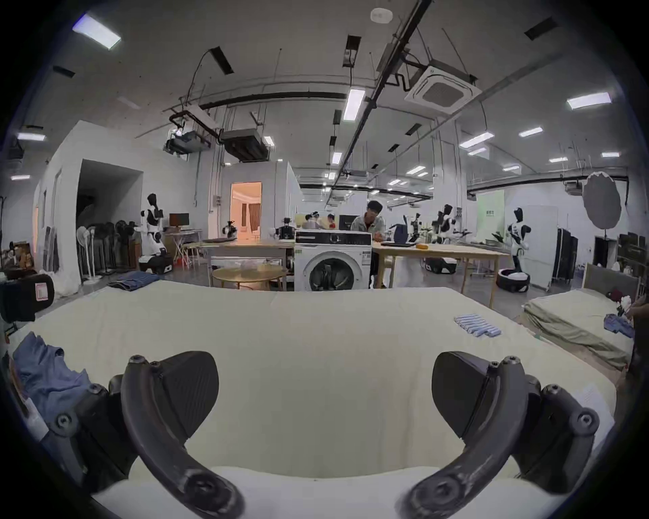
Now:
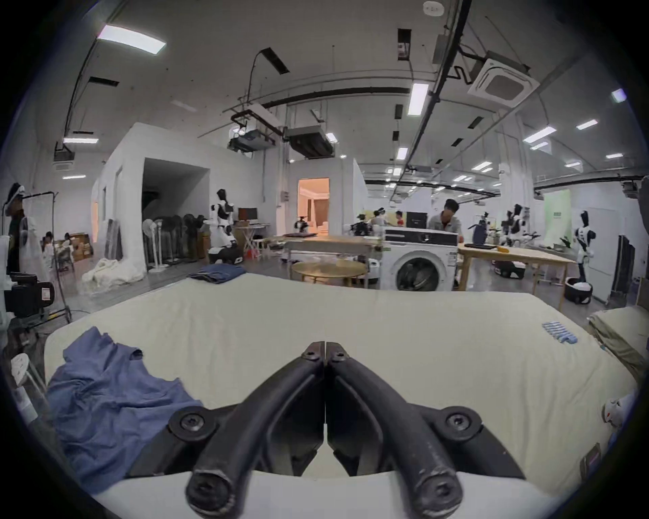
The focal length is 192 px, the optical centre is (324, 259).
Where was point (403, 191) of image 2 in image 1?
[339, 195]
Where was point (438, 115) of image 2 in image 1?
[375, 121]
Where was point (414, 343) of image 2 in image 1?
[290, 343]
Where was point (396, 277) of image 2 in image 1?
[310, 279]
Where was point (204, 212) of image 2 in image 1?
[135, 218]
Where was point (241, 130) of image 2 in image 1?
[179, 131]
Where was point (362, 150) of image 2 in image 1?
[298, 154]
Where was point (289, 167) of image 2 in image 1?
[223, 171]
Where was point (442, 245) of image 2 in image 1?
[355, 244]
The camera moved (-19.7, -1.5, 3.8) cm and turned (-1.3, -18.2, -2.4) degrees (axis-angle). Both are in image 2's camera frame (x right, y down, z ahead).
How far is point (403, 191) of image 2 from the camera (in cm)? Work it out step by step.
In image 1: (339, 195)
Lens distortion: too large to triangulate
Depth by eye ≈ 743.7 cm
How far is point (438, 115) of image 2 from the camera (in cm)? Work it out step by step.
In image 1: (375, 121)
Lens distortion: too large to triangulate
Depth by eye ≈ 490.4 cm
